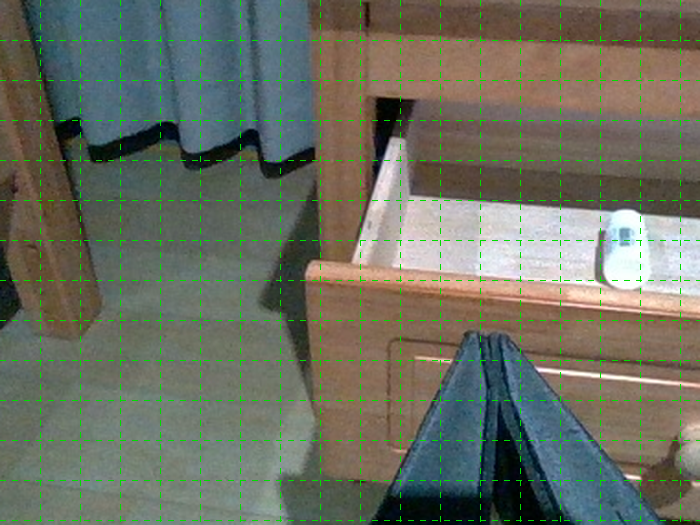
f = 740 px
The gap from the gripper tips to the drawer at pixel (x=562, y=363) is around 24.7 cm.
